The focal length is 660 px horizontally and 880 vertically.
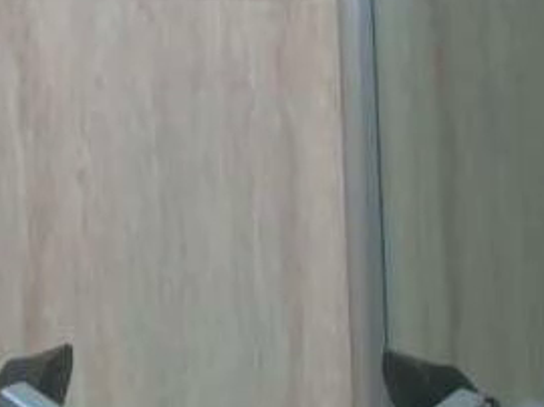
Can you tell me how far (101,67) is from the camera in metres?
0.74

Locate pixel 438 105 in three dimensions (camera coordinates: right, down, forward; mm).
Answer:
(190, -86, 777)

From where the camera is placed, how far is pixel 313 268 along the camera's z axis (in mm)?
858

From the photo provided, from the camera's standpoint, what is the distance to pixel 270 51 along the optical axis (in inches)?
32.75

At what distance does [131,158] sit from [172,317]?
149mm

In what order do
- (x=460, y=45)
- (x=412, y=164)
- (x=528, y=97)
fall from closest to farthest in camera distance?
(x=528, y=97) < (x=460, y=45) < (x=412, y=164)

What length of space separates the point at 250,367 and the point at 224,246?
0.12 metres

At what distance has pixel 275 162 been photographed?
0.83 metres

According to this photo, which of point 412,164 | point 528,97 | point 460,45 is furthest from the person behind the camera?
point 412,164

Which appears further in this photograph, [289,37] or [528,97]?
[289,37]

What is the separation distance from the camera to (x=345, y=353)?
877 mm

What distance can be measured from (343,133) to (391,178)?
7.6 centimetres

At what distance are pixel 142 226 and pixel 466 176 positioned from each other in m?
0.36

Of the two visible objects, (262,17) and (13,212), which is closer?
(13,212)

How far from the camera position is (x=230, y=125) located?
0.81 meters

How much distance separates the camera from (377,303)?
85.3cm

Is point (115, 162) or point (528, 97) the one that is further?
point (115, 162)

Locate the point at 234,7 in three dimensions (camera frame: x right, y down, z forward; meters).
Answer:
(-0.046, -0.185, 0.810)

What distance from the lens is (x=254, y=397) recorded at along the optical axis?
824 mm

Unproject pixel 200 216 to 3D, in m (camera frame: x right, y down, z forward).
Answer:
(-0.086, 0.010, 0.792)

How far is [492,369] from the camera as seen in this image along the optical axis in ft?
2.36

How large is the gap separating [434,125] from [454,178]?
0.06m

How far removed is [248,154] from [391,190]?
0.599ft
